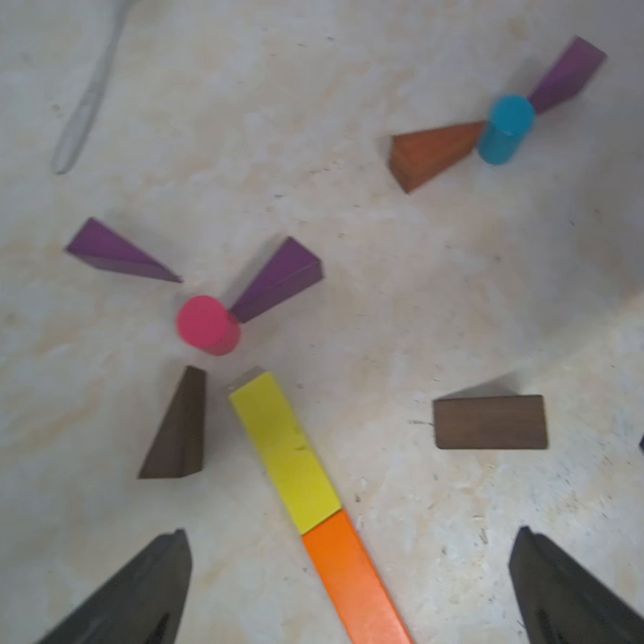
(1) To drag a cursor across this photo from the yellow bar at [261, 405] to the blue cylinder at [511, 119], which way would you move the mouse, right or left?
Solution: Right
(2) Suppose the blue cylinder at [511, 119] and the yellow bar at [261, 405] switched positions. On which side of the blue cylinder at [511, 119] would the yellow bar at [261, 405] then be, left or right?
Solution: Right
